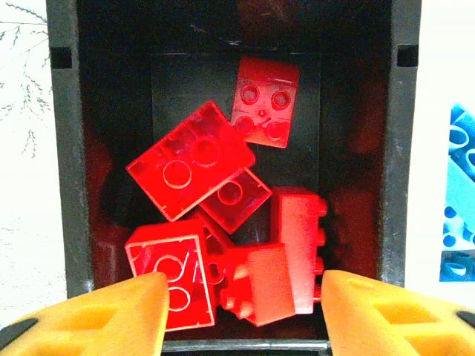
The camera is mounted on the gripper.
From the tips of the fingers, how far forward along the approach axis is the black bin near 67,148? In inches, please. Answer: 0.8
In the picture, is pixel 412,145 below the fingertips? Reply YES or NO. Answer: NO
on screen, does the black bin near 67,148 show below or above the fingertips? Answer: above
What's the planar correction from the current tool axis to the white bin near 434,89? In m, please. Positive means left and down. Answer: [-0.062, -0.057]
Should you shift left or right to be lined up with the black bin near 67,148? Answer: left
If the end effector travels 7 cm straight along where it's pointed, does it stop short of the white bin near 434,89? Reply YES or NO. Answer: NO
